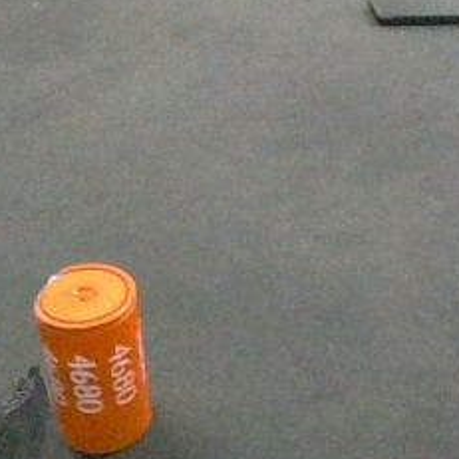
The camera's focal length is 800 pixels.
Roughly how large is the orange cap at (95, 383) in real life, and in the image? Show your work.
True span ≈ 9.1 cm
Edges: (81, 265), (104, 456)
Span in the image = √((104 − 81)² + (456 − 265)²) = 192 px
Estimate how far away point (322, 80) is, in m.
0.824
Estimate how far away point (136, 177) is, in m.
0.625
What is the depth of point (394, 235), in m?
0.556
